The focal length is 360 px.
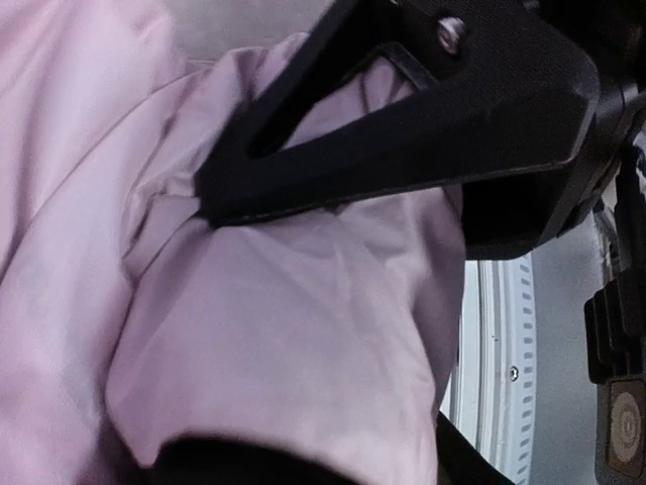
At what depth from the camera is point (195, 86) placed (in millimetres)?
100

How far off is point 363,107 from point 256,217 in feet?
0.118

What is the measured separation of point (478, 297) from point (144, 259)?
0.592ft

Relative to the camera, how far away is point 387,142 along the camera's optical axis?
0.062m

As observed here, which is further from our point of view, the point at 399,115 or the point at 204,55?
the point at 204,55

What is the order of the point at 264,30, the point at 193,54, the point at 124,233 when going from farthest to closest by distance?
the point at 264,30, the point at 193,54, the point at 124,233

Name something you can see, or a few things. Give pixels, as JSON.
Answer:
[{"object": "umbrella", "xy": [283, 323]}]

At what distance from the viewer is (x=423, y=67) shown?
0.076 meters

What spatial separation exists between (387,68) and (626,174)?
69mm

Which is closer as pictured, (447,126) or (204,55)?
(447,126)

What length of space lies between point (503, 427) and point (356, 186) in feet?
0.674

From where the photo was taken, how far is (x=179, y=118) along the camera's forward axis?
0.310ft

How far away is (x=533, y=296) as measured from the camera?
0.806ft

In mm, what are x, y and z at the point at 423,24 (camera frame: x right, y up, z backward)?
(22, 49, -67)

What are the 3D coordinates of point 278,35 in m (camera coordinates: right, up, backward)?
(-0.022, 0.099, -0.150)

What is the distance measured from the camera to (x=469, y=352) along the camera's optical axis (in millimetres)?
181

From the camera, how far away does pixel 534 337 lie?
234 millimetres

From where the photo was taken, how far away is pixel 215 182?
8.3 cm
